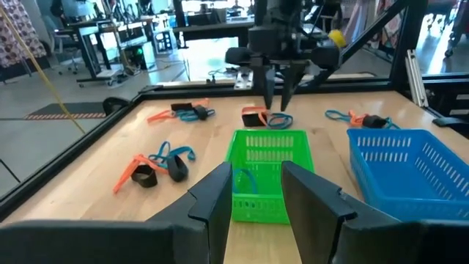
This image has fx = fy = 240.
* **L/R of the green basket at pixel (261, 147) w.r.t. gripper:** Right
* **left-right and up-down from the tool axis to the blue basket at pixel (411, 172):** Right 24.6 cm, down 11.5 cm
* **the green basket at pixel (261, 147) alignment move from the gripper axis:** Right 2.9 cm, down 9.8 cm
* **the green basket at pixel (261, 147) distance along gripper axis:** 26.1 cm
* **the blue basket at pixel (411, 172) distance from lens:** 34.6 cm
